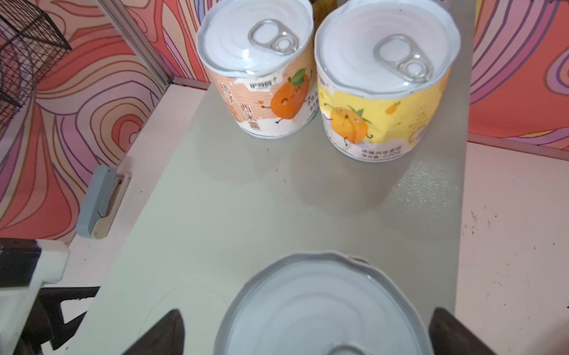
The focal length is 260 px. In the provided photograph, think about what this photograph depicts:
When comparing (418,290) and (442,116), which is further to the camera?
(442,116)

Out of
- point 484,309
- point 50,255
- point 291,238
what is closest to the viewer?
point 291,238

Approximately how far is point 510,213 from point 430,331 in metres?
0.520

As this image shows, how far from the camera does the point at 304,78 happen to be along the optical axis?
0.169 m

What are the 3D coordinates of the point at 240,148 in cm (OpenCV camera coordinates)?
(-3.3, -2.1, 20.5)

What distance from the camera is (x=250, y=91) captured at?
0.523ft

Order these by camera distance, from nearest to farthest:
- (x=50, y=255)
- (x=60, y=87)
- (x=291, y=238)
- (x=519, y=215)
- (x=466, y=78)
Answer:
(x=291, y=238) < (x=466, y=78) < (x=50, y=255) < (x=519, y=215) < (x=60, y=87)

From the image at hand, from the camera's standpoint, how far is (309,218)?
17.1cm

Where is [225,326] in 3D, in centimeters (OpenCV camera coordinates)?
(-1.8, 4.4, 8.4)

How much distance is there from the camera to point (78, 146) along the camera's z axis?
665mm

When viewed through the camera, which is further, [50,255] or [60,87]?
[60,87]

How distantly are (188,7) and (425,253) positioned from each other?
2.148 feet

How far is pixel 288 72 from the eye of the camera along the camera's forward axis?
15.3 cm

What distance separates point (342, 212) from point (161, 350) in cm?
11.7

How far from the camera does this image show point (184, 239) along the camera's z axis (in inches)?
7.22

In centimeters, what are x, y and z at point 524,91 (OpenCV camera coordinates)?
(43.5, -14.6, 44.0)

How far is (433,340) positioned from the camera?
0.089 meters

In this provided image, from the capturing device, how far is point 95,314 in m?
0.175

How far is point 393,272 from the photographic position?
0.480 ft

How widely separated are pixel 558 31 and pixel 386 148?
16.84 inches

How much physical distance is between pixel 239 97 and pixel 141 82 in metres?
0.736

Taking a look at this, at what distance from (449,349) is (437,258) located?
76mm
